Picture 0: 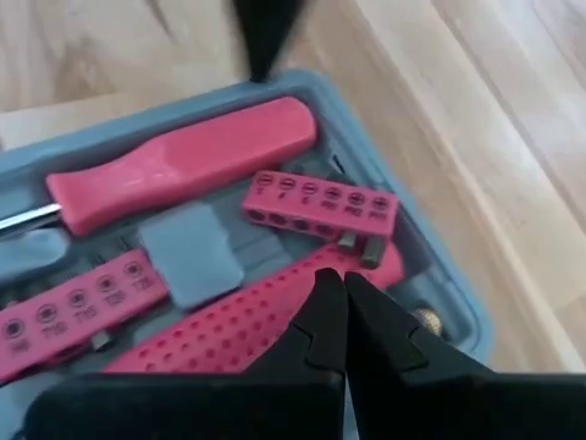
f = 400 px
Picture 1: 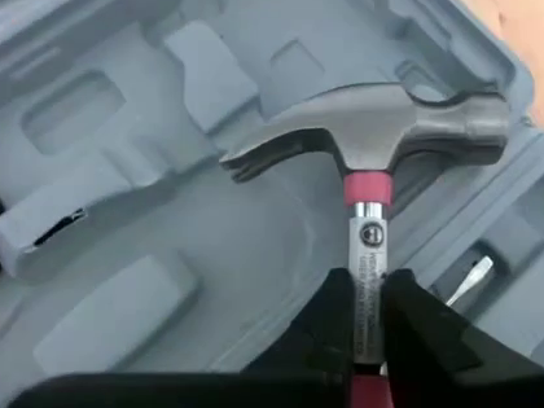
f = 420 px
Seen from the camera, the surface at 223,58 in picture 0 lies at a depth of 177 mm.
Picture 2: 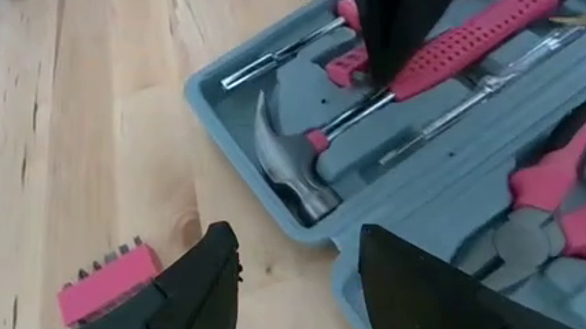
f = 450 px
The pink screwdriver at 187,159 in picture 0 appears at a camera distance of 131 mm.
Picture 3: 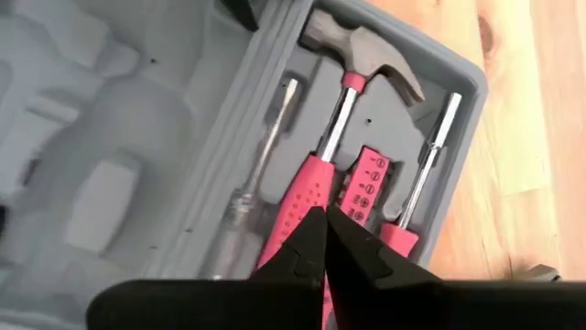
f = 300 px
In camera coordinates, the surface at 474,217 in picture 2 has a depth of 189 mm.
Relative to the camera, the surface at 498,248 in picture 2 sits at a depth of 182 mm.
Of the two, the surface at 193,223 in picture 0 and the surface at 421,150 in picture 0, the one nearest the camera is the surface at 193,223 in picture 0.
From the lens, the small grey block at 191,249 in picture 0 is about 125 mm away.
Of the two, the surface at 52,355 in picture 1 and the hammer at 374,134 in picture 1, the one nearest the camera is the hammer at 374,134 in picture 1.
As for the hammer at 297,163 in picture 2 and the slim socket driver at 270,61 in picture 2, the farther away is the slim socket driver.
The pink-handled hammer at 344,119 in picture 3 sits 158 mm from the camera.
